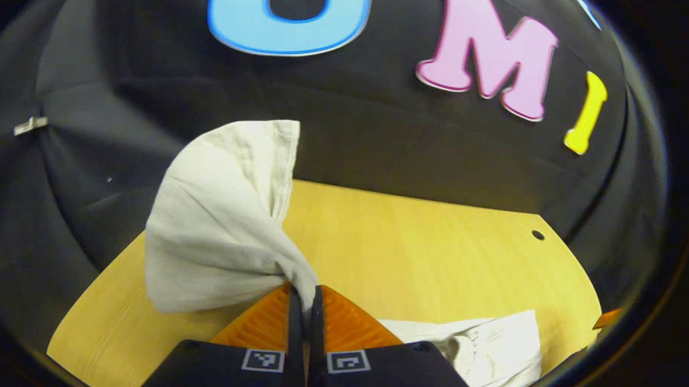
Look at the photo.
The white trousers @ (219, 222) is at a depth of 5.4 in.
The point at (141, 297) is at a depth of 8.4 in.
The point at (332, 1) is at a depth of 11.0 in.
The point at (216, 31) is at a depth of 11.5 in.
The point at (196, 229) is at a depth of 5.1 in.
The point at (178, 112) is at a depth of 16.2 in.
